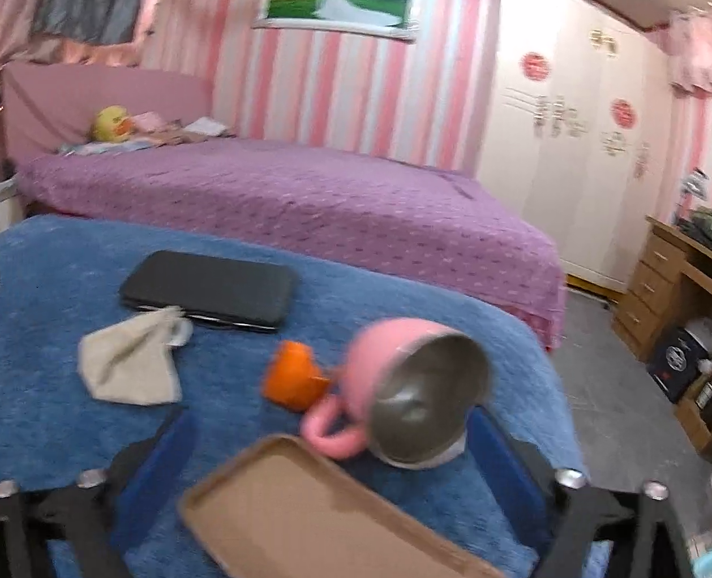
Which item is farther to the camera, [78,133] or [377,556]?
[78,133]

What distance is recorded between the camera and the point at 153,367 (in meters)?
0.185

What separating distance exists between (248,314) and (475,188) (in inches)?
64.58

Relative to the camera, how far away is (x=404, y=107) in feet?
8.183

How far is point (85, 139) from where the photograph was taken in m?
1.347

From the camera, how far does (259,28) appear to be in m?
2.273

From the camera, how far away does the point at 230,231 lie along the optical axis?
0.920 metres

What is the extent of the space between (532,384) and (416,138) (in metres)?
2.689

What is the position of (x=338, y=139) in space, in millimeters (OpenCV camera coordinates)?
(-124, -1221, 2661)

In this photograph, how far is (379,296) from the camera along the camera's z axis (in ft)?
1.070

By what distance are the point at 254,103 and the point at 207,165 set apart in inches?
75.78

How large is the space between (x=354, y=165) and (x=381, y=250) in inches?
29.83

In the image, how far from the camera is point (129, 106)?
64.70 inches

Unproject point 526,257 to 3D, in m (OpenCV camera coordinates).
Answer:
(0.458, -0.089, 0.854)

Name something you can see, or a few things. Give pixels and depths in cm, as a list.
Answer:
- brown tray (340,552): 12.3 cm
- beige cloth (131,359): 18.7 cm
- orange cup (292,376): 19.4 cm
- black case (210,289): 27.7 cm
- tipped pink mug (402,388): 22.2 cm

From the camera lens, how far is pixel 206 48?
2356mm

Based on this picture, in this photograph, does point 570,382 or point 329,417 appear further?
point 570,382

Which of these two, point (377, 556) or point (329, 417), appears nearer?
point (377, 556)
